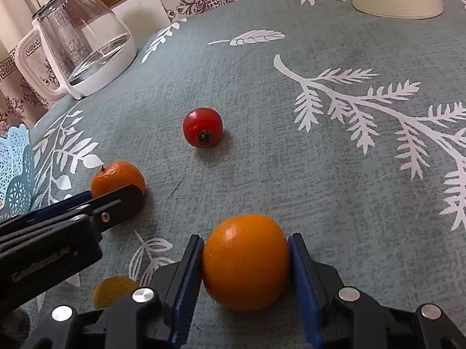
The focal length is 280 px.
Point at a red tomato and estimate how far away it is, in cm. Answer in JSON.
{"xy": [201, 124], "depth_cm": 18.8}
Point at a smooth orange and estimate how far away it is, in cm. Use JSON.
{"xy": [246, 267], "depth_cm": 9.8}
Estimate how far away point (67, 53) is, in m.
0.38
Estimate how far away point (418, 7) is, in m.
0.23
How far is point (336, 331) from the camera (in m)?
0.06
